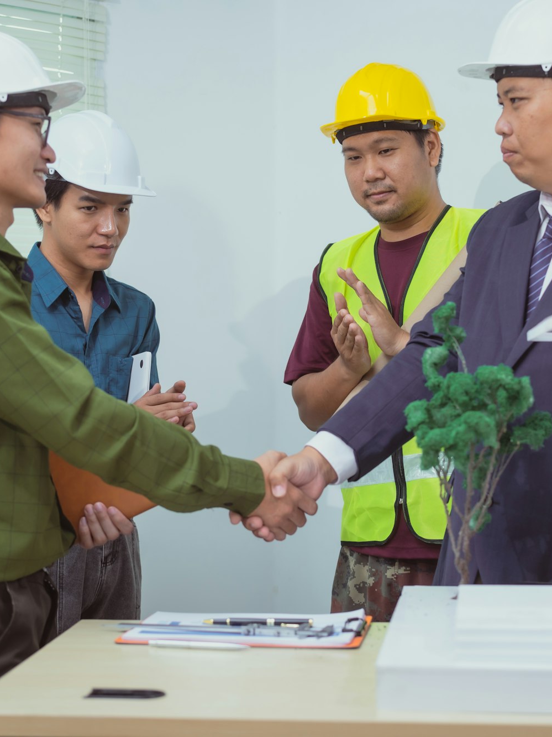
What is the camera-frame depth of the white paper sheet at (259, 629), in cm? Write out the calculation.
Edges: (128, 629), (368, 629)
True span across the line of sight ≈ 38.1 cm
Apparent span = 368 − 128 = 240 px
Focal length ≈ 950 px
Depth = focal length × true span ÷ apparent span = 950 × 38.1 ÷ 240 = 150.8 cm
